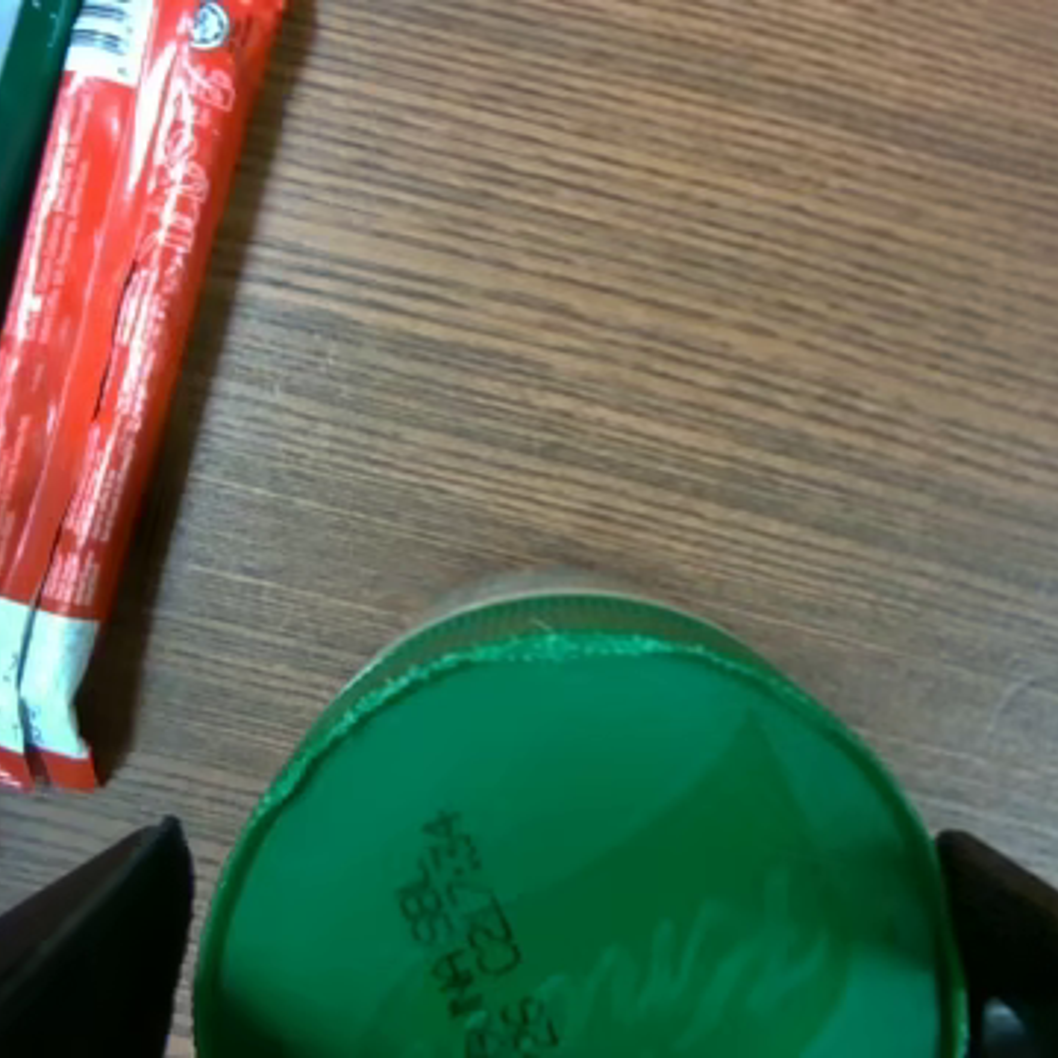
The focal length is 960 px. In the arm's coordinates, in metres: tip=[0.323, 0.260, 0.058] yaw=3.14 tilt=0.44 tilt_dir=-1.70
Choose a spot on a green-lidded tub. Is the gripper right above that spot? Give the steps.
Green-lidded tub: at (586, 856)
Spot straight below the gripper: (552, 877)
Gap right in the picture ≈ 0.001 m
Gap up in the picture ≈ 0.008 m
Picture right, in the arm's axes = (cos(yaw), sin(yaw)) = (cos(3.14), sin(3.14)) = (-1.000, 0.002)
Picture up, in the arm's axes = (-sin(yaw), cos(yaw)) = (-0.002, -1.000)
Move = gap right * picture right + gap up * picture up = 0.001 * (-1.000, 0.002) + 0.008 * (-0.002, -1.000) = (-0.001, -0.008) m
New position = tip + move = (0.323, 0.260) + (-0.001, -0.008) = (0.322, 0.252) m
Length of the move = sqrt((-0.001)^2 + (-0.008)^2) = 0.008 m
Lined up (within 0.02 m)? 0.008 < 0.02, so yes
